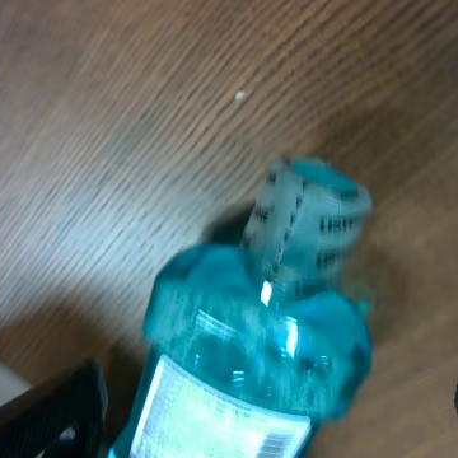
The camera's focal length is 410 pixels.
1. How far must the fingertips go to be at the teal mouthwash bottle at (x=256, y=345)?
3.3 centimetres
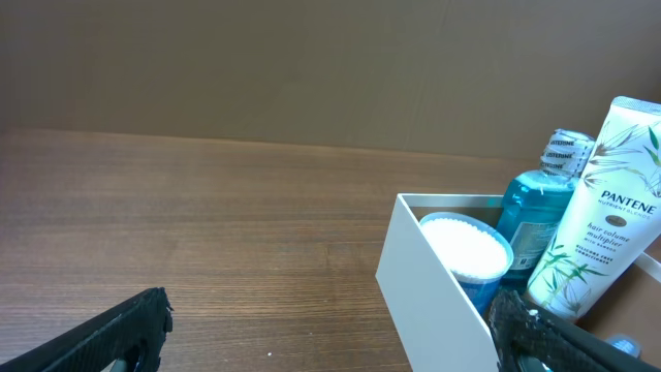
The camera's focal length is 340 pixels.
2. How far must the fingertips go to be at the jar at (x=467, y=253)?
21.6 centimetres
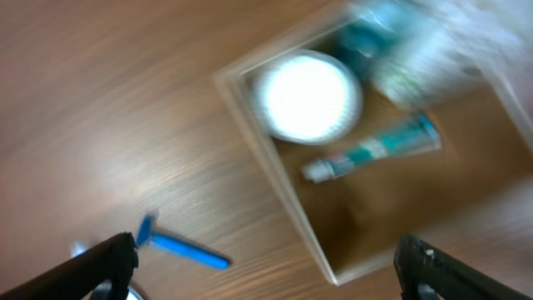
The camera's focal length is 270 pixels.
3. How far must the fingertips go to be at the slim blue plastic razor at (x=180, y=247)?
24.3 centimetres
